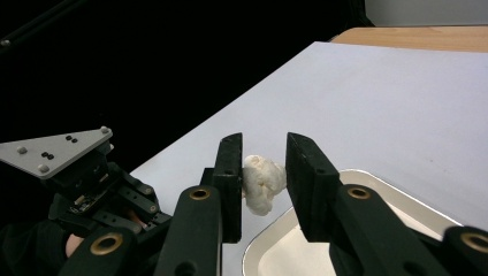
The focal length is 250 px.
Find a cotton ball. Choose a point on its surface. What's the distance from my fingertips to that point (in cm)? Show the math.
Where the fingertips would meet: at (263, 152), depth ≈ 11.2 cm
Cotton ball: at (262, 173), depth ≈ 9.3 cm
Ahead = object depth - fingertip depth = 9.3 - 11.2 = -1.9 cm
Right of the fingertips ≈ -0.2 cm
Down from the fingertips ≈ 0.7 cm
Total distance = √(ahead² + right² + down²) = √((-1.9)² + (-0.2)² + 0.7²) = 2.0 cm
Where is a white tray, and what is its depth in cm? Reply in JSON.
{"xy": [280, 254], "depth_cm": 23.2}
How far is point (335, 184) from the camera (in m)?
0.07
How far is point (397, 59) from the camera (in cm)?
37.8
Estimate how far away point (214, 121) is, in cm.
51.8
